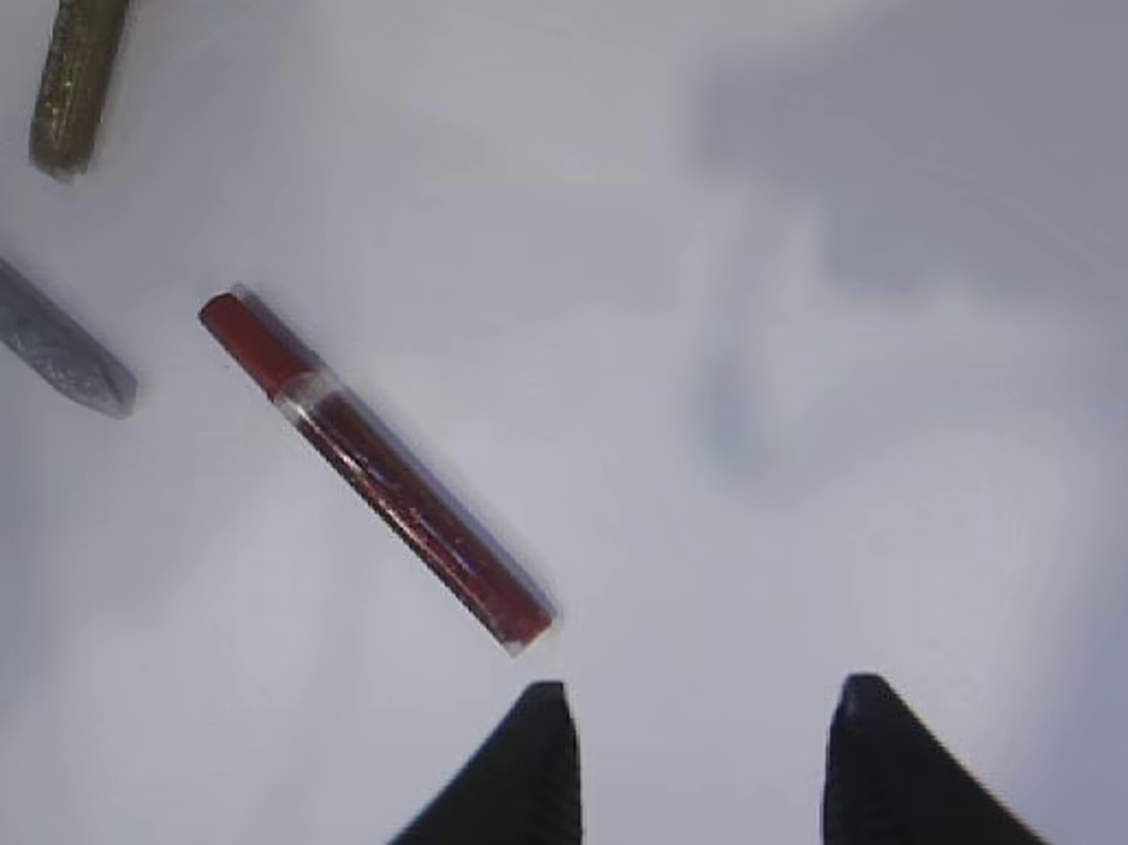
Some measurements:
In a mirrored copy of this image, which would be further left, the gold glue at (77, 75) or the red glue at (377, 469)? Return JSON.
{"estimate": "the red glue"}
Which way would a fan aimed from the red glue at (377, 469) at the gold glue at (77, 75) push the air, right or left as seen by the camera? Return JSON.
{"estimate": "left"}
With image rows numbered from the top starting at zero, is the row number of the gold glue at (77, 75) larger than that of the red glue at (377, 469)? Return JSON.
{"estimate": "no"}
